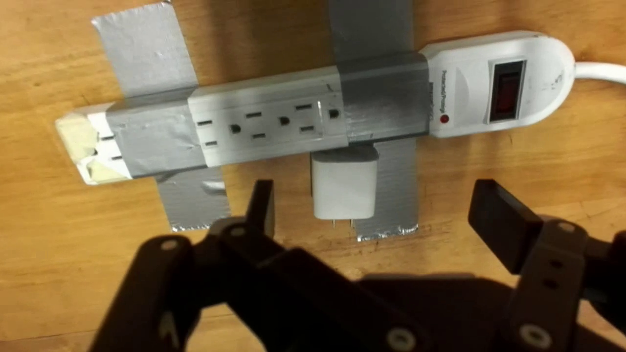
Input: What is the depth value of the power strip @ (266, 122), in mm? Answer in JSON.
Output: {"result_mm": 206}
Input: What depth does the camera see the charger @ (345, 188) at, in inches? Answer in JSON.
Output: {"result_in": 8.8}
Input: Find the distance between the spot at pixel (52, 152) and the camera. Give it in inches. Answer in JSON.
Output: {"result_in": 9.5}
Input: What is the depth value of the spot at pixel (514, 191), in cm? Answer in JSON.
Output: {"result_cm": 26.4}
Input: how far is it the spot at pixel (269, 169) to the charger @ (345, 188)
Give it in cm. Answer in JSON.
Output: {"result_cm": 5.9}
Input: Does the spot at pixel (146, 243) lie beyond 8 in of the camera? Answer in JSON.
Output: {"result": false}
